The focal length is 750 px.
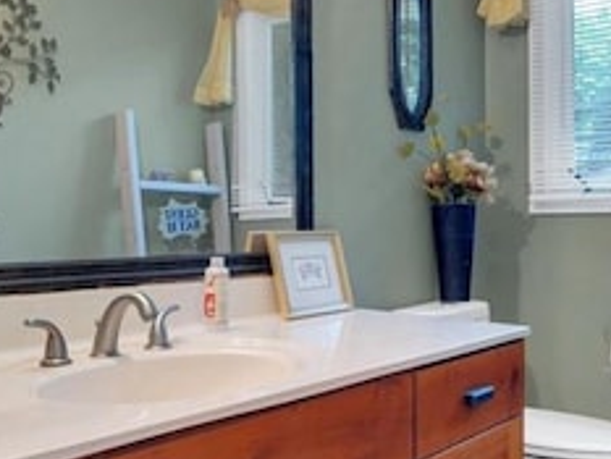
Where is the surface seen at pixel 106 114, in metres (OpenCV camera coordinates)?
(-0.41, -0.24, 1.54)

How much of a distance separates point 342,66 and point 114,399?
1204 millimetres

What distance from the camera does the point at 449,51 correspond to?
257 centimetres

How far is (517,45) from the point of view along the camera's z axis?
269 centimetres

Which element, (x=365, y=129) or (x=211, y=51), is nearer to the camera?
(x=211, y=51)

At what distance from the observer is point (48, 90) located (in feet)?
4.70

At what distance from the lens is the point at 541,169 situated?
261cm

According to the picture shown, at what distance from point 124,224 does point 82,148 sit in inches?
7.1

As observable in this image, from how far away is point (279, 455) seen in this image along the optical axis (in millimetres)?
1087

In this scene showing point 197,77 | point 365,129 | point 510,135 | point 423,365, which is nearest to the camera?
point 423,365

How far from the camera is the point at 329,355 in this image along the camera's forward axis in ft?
4.44

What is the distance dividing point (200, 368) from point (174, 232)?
376mm

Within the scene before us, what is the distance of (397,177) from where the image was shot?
2.34 m

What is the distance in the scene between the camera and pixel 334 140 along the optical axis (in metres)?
2.11

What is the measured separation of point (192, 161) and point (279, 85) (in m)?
0.34

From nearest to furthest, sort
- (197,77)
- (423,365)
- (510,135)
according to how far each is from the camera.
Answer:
(423,365) → (197,77) → (510,135)

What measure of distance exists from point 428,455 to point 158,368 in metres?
0.52

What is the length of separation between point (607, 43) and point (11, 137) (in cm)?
198

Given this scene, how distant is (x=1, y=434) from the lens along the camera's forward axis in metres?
0.85

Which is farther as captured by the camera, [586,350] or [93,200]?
[586,350]

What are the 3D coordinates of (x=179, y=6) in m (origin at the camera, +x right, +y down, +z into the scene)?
(-0.28, -0.50, 1.69)

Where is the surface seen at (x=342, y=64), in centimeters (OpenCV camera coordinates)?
(11, -47, 214)

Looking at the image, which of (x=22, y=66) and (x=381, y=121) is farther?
(x=381, y=121)
